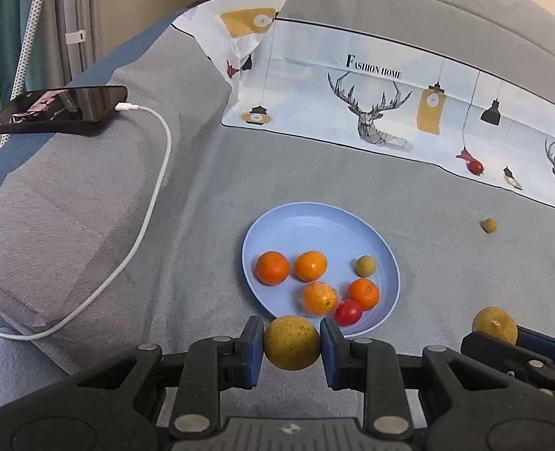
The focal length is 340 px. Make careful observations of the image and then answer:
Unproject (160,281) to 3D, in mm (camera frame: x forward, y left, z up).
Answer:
(353, 128, -60)

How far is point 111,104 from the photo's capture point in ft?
0.908

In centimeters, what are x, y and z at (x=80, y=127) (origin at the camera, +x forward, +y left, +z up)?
(25.7, 17.6, 8.9)

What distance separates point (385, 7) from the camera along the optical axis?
1.833 feet

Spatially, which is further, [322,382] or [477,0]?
[477,0]

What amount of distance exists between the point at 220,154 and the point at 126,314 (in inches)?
13.22

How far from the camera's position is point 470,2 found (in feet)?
1.702

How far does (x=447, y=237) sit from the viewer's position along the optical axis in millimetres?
487

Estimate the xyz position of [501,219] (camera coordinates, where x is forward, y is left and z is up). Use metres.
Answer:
(0.545, -0.425, 0.016)

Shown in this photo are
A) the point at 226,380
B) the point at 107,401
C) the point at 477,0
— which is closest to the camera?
the point at 107,401

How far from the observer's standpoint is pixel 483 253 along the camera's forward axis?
47.8 cm

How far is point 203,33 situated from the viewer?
480 millimetres

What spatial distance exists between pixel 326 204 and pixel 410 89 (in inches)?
16.01

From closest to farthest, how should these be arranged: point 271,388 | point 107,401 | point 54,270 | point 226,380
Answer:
1. point 107,401
2. point 226,380
3. point 54,270
4. point 271,388

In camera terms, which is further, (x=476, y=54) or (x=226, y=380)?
(x=476, y=54)

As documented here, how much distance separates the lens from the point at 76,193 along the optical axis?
0.754ft

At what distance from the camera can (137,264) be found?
285 mm

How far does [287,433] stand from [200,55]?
50.8 cm

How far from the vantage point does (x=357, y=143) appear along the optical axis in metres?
0.613

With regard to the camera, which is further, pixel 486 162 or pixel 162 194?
pixel 486 162

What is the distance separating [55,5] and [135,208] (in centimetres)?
68.9

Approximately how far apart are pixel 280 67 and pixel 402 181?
13.53 inches

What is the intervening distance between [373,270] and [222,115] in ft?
1.304
